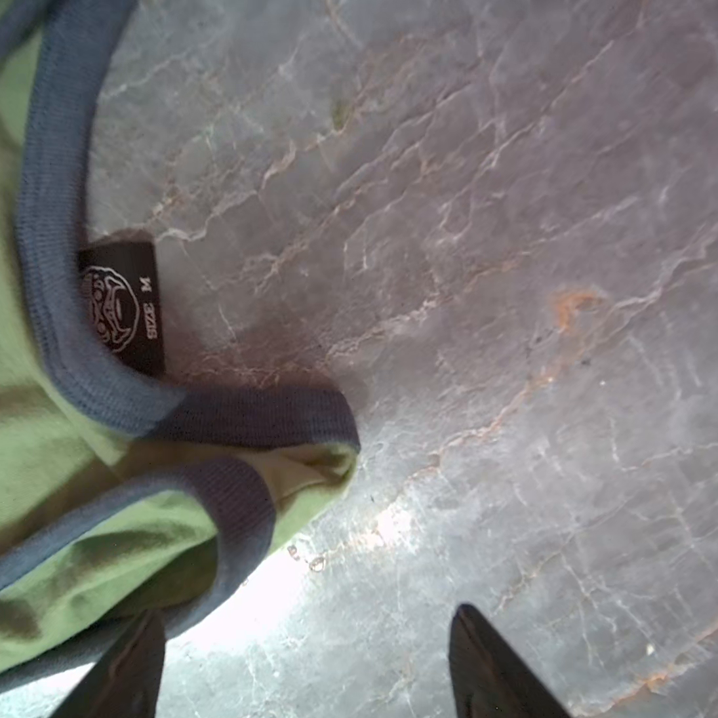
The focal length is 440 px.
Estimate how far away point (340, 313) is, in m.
0.149
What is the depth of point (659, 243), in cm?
15.5
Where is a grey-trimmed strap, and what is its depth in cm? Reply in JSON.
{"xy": [228, 487], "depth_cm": 12.6}
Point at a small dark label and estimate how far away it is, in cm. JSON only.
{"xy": [115, 266], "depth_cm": 14.0}
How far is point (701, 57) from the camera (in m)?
0.148
